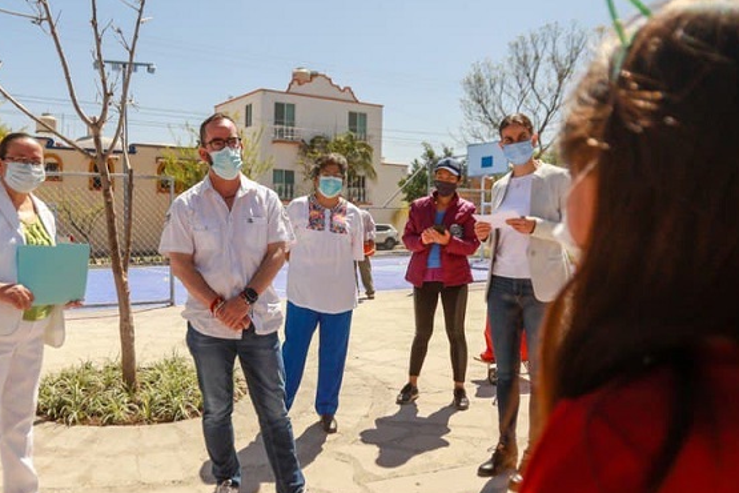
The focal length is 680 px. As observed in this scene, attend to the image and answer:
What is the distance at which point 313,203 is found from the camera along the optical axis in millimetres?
5111

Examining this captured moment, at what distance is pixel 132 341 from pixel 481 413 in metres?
2.78

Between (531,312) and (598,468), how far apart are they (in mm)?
3574

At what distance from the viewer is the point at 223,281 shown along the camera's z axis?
3406 millimetres

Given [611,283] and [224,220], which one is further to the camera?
[224,220]

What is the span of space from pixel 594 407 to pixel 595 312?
0.14 m

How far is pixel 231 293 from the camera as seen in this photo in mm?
3420

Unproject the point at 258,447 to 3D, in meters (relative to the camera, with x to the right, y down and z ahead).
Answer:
(-0.76, 1.36, 4.52)

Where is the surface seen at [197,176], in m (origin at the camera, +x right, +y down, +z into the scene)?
(-7.63, -3.07, 29.36)

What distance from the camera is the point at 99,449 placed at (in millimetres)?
4253

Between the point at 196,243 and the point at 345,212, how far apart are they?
1946 millimetres

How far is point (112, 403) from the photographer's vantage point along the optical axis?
4.86 metres

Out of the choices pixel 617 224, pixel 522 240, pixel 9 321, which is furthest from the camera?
pixel 522 240

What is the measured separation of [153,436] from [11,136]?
219 centimetres

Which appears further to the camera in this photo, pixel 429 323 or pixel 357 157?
pixel 357 157

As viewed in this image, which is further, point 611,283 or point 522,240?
point 522,240

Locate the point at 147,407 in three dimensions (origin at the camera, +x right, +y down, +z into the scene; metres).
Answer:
(-1.66, 1.20, 4.90)

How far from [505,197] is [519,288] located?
0.60 meters

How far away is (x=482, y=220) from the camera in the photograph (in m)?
4.33

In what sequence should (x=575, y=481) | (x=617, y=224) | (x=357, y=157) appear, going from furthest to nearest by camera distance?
1. (x=357, y=157)
2. (x=617, y=224)
3. (x=575, y=481)

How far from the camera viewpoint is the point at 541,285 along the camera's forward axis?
3926mm

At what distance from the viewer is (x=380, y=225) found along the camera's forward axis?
1234 inches

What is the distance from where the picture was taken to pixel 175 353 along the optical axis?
20.5ft
